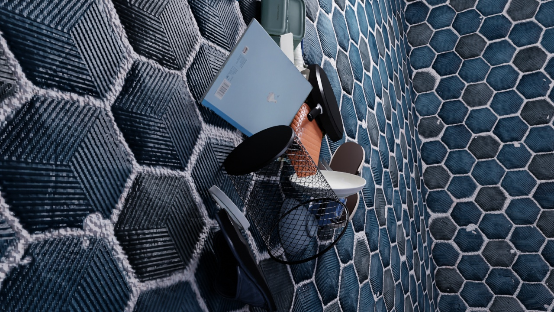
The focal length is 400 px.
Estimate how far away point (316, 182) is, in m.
0.930
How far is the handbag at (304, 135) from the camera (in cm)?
96.8
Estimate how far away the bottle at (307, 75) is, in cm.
109.5
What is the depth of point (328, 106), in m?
1.030
